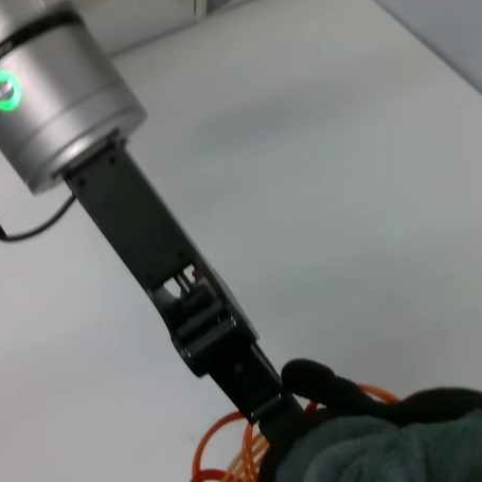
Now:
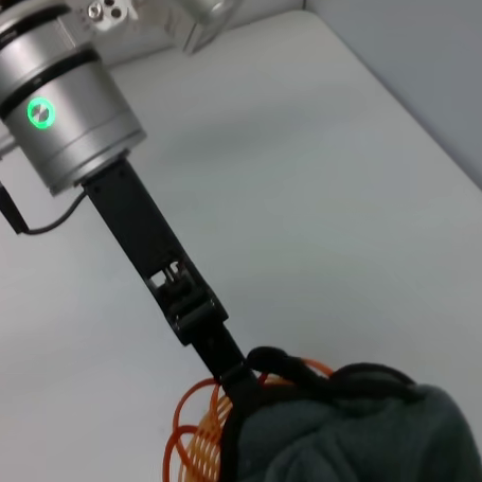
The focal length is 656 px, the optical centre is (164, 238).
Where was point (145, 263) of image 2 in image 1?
[149, 271]
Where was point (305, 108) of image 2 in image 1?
[346, 83]
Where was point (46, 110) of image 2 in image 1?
[10, 86]
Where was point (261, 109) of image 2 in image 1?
[295, 88]
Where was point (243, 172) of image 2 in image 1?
[278, 158]
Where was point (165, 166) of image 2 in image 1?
[192, 157]
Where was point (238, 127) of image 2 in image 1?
[271, 109]
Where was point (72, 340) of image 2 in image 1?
[93, 354]
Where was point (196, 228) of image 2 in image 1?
[228, 223]
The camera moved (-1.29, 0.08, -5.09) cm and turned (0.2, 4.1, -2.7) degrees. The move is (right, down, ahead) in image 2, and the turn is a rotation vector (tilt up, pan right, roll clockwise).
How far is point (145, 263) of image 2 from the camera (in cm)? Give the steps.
Match in image 1: (149, 271)
Lens distortion: small
Corrected for the turn = (149, 271) rotated by (-0.2, -4.1, 2.7) degrees = (100, 272)
Parallax in x = 100 - 145 = -45 px
Pixels from centre = 100 - 164 = -64 px
Depth = (focal length * move right - pixels from centre * move ahead) / parallax = (656 * (-1.29) - (-64) * (-5.09)) / (-45) = (-846.24 - 325.76) / (-45) = -1172 / (-45) = 26.0 cm
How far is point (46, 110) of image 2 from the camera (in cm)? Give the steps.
Match in image 1: (10, 86)
Lens distortion: small
Corrected for the turn = (10, 86) rotated by (-0.2, -4.1, 2.7) degrees = (-33, 77)
Parallax in x = -33 - 46 = -79 px
Pixels from centre = -33 - 164 = -197 px
Depth = (focal length * move right - pixels from centre * move ahead) / parallax = (656 * (-1.29) - (-197) * (-5.09)) / (-79) = (-846.24 - 1002.73) / (-79) = -1848.97 / (-79) = 23.4 cm
